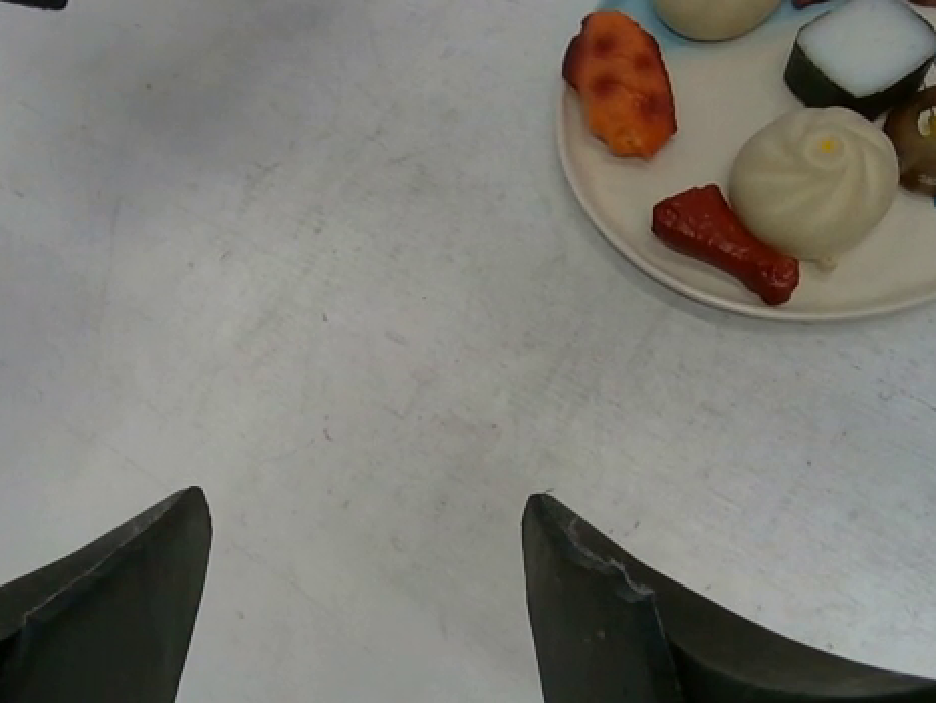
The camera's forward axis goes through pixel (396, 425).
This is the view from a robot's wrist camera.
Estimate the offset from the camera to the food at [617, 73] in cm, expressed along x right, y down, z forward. (9.5, -15.2, 33.7)
